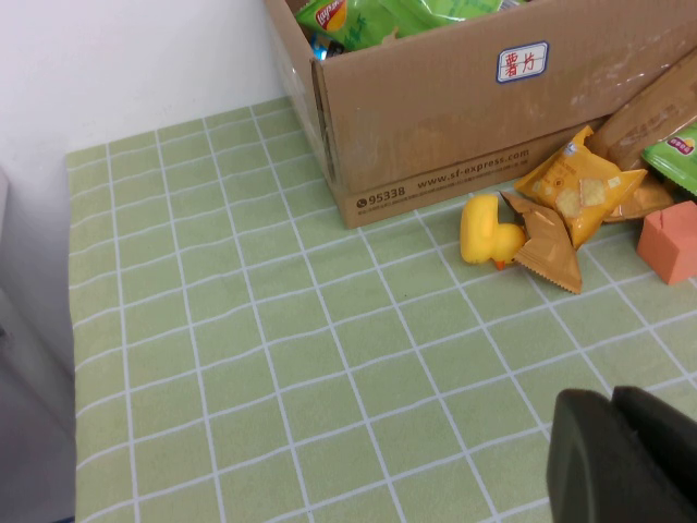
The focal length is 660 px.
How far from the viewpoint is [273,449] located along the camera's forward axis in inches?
15.91

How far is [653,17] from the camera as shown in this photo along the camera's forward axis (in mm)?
472

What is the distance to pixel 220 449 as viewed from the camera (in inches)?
16.08

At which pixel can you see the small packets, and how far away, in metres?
[565,203], 0.481 metres

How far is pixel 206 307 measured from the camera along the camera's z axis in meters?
0.49

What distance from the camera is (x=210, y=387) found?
44.1 centimetres

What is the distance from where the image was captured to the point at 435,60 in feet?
1.43

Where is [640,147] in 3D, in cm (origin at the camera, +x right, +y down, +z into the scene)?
(21.8, -9.0, 48.8)

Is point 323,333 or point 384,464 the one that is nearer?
point 384,464

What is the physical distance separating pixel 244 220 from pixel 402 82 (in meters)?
0.19

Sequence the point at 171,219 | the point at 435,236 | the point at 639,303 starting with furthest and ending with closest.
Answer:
the point at 171,219 → the point at 435,236 → the point at 639,303

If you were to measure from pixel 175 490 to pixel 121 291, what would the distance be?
18.2cm

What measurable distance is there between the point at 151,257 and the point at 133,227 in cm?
4.7

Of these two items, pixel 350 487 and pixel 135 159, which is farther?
pixel 135 159

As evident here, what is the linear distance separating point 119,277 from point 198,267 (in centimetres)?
6.4

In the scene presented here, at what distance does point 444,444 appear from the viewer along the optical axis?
1.291 ft

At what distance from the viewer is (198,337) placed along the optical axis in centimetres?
47.3

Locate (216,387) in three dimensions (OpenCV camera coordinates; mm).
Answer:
(-86, 78, 440)
